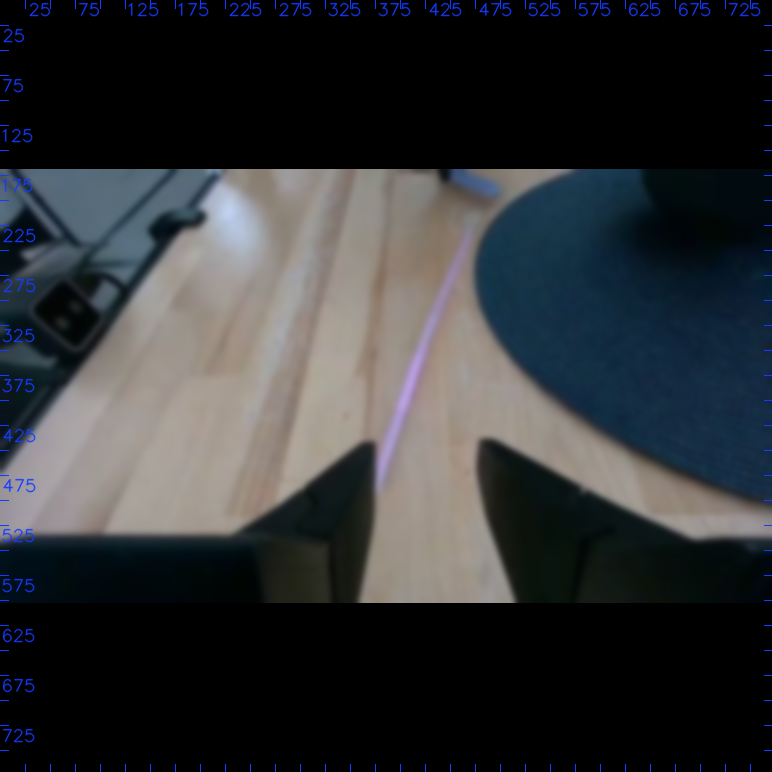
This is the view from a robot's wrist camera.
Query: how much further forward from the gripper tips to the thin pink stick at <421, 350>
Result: About 16.5 centimeters.
